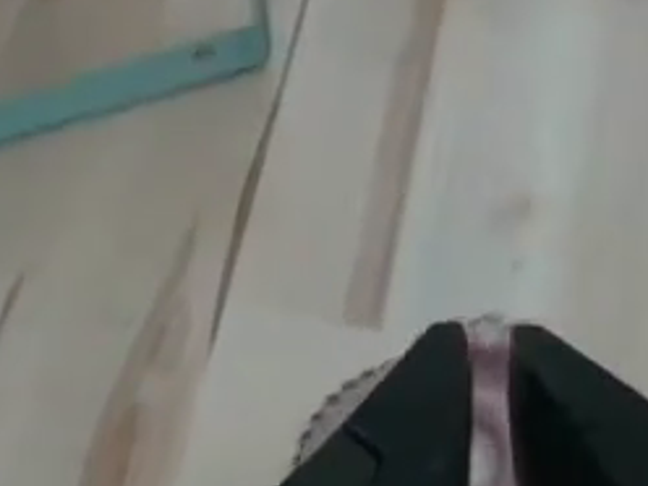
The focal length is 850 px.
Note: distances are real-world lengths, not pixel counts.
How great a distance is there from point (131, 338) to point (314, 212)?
2.41 inches

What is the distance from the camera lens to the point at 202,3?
0.276 meters

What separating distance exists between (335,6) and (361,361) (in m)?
0.119

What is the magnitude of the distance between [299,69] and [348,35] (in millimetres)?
21

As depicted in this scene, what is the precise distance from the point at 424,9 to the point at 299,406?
0.137 meters

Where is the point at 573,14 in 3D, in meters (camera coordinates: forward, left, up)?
(0.277, -0.085, 0.078)

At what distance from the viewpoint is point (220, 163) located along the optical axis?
0.254 metres

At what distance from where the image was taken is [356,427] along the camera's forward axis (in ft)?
0.251

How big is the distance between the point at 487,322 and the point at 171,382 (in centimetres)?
8.7

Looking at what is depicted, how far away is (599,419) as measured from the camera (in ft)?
0.248

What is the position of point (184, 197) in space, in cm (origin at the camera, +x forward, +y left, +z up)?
(25.0, 4.0, 1.3)

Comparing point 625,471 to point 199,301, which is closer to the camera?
point 625,471

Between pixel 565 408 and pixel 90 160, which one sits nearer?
pixel 565 408

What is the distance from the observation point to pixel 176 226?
0.246 metres

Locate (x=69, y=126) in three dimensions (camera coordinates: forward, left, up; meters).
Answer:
(0.259, 0.075, 0.035)

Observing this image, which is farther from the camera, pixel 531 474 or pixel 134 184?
pixel 134 184

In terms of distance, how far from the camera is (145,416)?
0.740ft

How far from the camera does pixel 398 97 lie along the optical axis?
0.264 m

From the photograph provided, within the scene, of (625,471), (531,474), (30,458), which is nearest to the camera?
(625,471)

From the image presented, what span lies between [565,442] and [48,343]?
0.182 metres

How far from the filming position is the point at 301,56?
0.883ft

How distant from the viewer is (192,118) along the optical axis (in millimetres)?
260

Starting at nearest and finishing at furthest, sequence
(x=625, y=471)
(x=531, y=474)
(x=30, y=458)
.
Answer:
(x=625, y=471), (x=531, y=474), (x=30, y=458)
